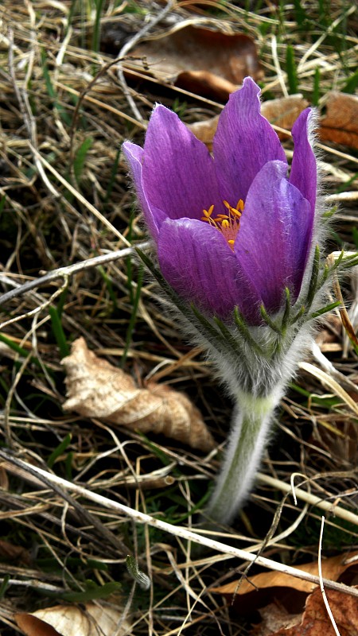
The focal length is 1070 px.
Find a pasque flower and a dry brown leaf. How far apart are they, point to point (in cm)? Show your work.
Pasque flower: pixel (235, 261), depth ≈ 21.2 cm
Dry brown leaf: pixel (130, 400), depth ≈ 28.6 cm
Offset in the image plane ≈ 4.1 cm
Depth offset = 28.6 − 21.2 = 7.4 cm
Total distance = √(offset in the image plane² + depth offset²) = √(4.1² + 7.4²) = 8.5 cm
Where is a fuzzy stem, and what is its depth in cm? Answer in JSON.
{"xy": [243, 454], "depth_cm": 25.7}
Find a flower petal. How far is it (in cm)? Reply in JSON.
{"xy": [274, 234], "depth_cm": 21.0}
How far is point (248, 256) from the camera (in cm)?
21.1
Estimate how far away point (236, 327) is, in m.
0.221
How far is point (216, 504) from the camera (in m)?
0.272
